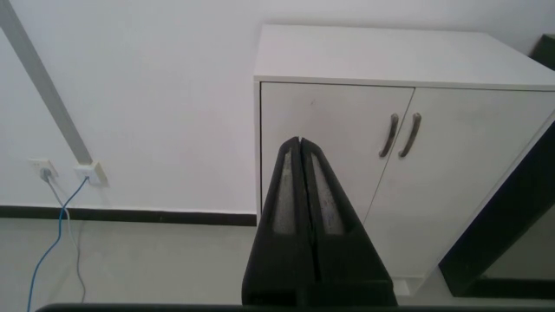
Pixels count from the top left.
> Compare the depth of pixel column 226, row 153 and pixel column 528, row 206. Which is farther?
pixel column 226, row 153
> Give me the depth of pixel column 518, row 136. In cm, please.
53.7
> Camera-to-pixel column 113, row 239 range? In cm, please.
112.5
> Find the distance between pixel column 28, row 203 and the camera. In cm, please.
113.0
